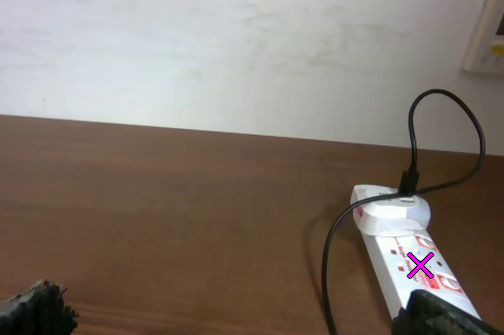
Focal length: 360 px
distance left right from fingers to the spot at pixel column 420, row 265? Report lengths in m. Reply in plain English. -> Best guess: 0.167 m to the right.
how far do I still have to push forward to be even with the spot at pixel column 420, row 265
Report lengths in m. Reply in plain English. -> Estimated 0.190 m.
